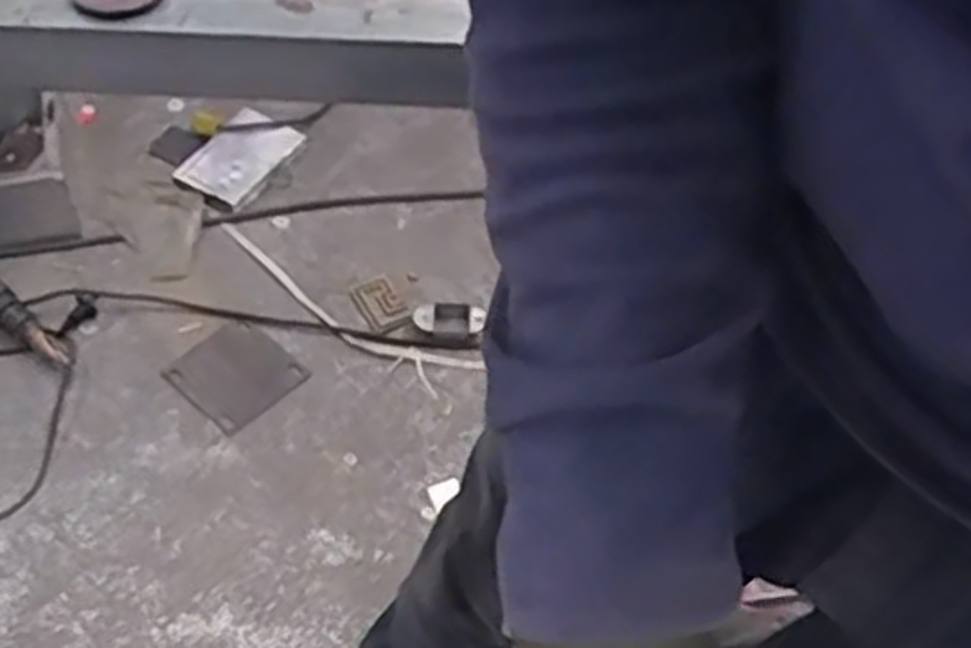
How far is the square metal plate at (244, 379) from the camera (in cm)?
147.2
